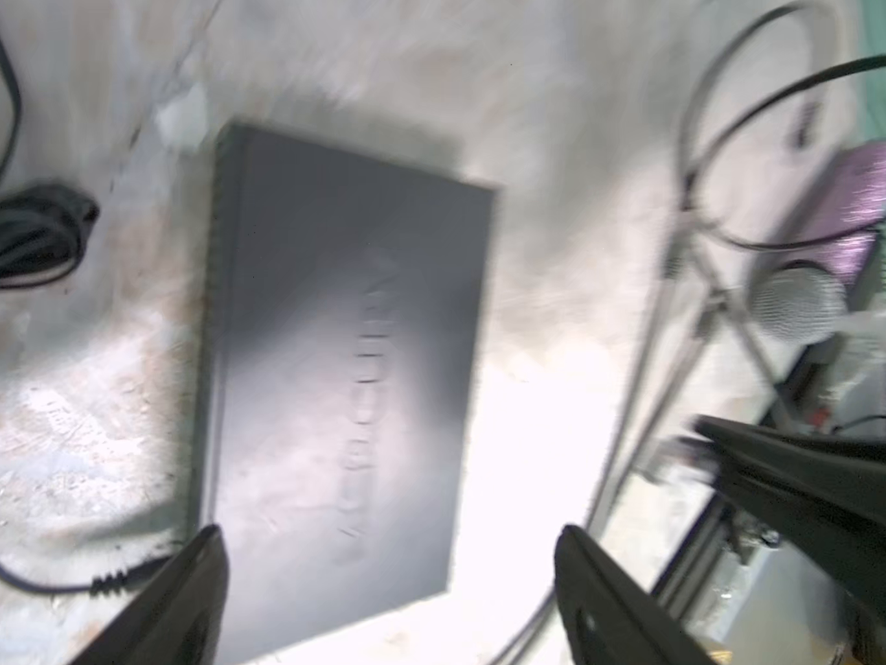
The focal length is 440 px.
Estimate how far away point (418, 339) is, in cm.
16.0
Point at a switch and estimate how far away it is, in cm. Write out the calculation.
Location: (342, 366)
Endpoints: (315, 637), (357, 153)
Apparent size = √((357 − 315)² + (637 − 153)²) = 486 px
True size ≈ 15.5 cm
Distance = focal length × true size / apparent size = 440 × 15.5 / 486 = 14.0 cm
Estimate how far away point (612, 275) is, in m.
0.256
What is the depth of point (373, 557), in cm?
16.1
